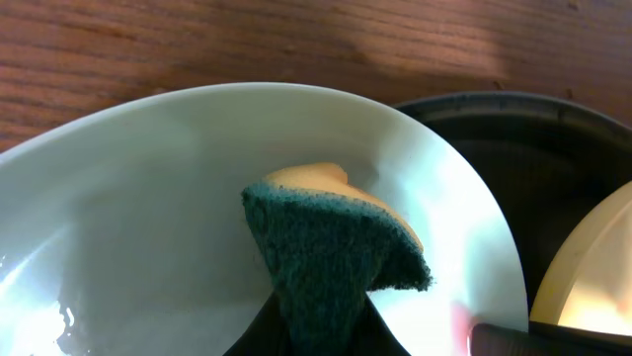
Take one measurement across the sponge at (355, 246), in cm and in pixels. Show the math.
Real size ≈ 3.4 cm
Edge pixels: (271, 276), (410, 227)
Size in the image = sqrt((410 - 271)^2 + (276 - 227)^2) = 147 px
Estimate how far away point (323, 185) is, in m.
0.074
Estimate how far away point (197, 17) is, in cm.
11.2
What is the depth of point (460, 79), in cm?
14.4
